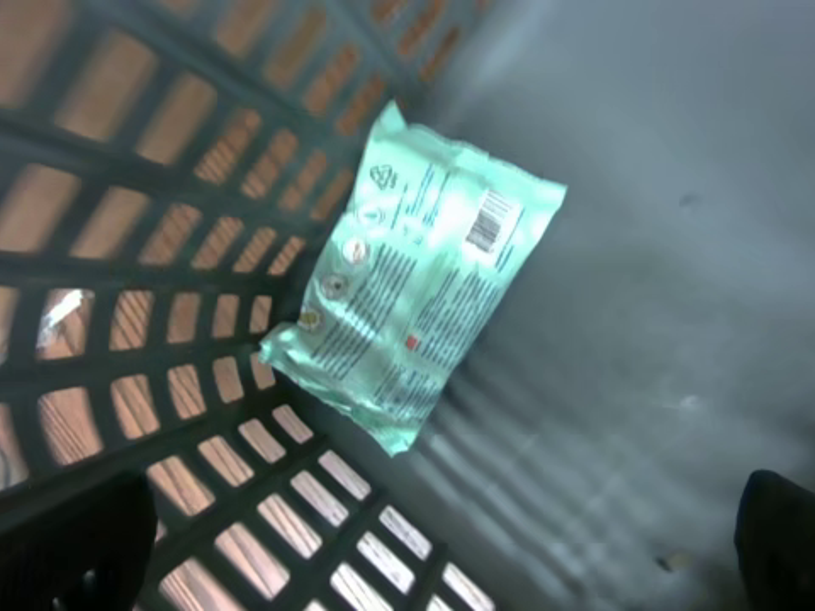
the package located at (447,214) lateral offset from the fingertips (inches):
right: 0.2
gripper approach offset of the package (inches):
5.9
